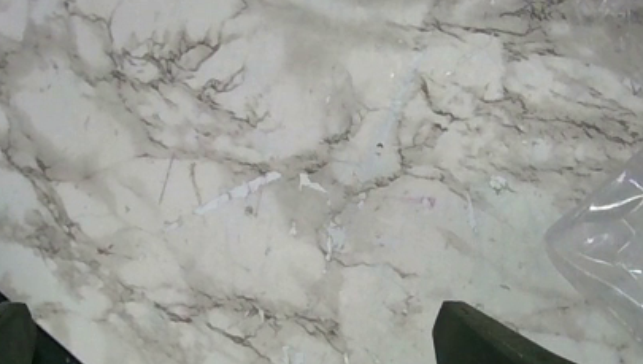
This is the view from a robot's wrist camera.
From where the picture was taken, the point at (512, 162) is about 12.6 inches away.
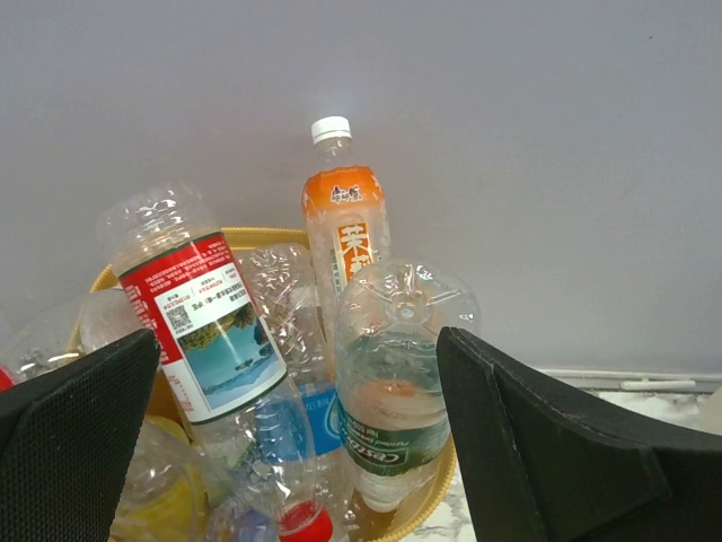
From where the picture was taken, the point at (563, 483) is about 3.1 inches away.
